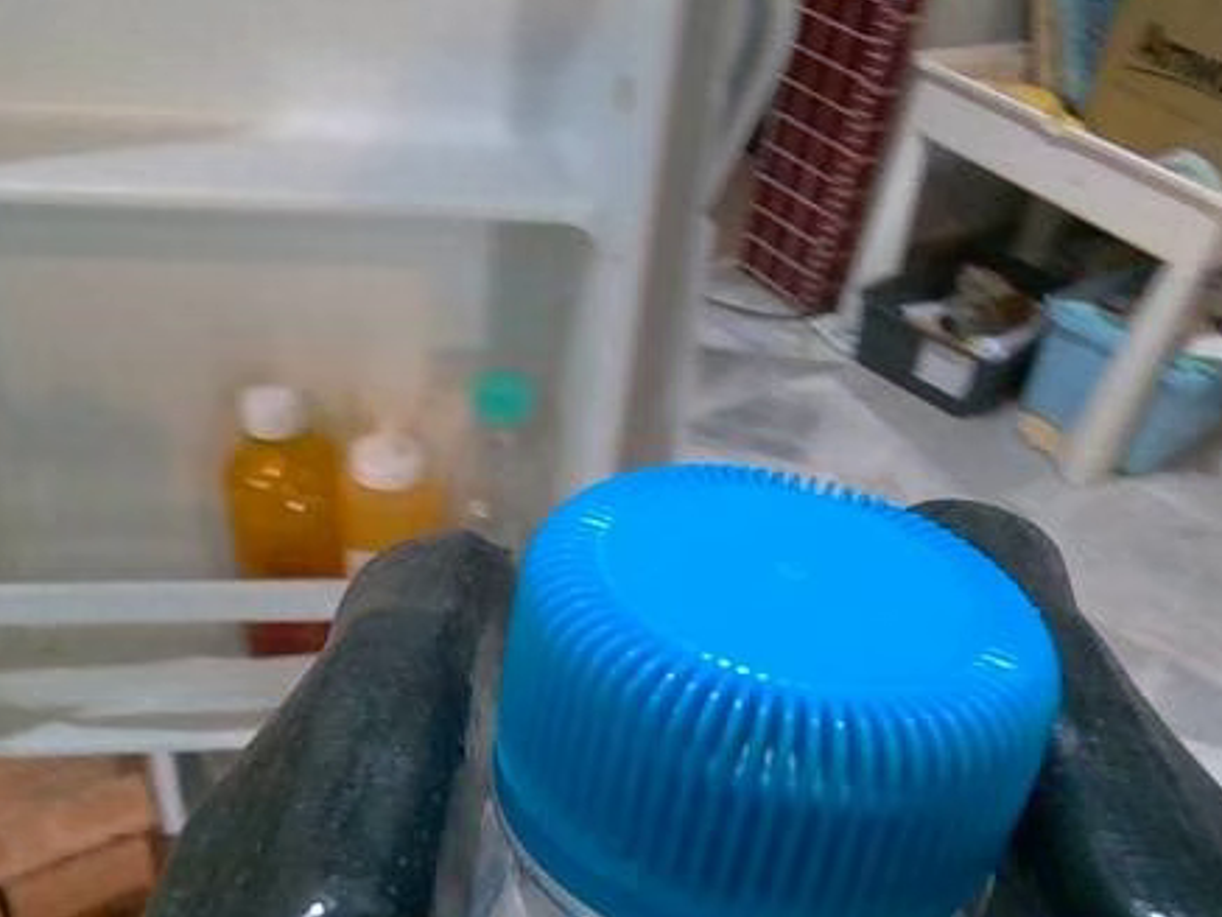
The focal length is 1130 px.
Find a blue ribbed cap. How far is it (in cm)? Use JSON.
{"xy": [781, 697], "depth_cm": 5.9}
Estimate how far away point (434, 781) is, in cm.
6.3
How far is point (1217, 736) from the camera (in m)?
1.145
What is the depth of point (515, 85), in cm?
51.6
